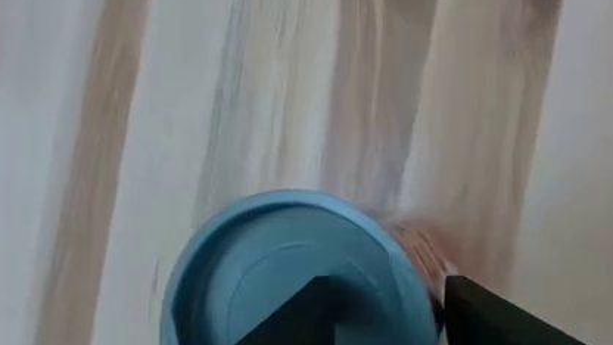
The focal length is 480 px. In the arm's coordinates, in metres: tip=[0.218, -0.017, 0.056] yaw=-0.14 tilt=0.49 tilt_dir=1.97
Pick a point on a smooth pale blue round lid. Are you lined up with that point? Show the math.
Smooth pale blue round lid: pixel (292, 235)
Where the gripper would land: (389, 298)
Offset right in the image ≈ -0.020 m
Offset up in the image ≈ 0.014 m
Image right, in the arm's axes = (cos(yaw), sin(yaw)) = (cos(-0.14), sin(-0.14)) = (0.990, -0.140)
Image up, in the arm's axes = (-sin(yaw), cos(yaw)) = (0.140, 0.990)
Move = offset right × image right + offset up × image up = -0.020 × (0.990, -0.140) + 0.014 × (0.140, 0.990) = (-0.018, 0.017) m
New position = tip + move = (0.218, -0.017) + (-0.018, 0.017) = (0.200, 0.000) m
Distance to move = √((-0.018)² + 0.017²) = 0.025 m
Lined up (within 0.02 m)? 0.025 ≥ 0.02, so no
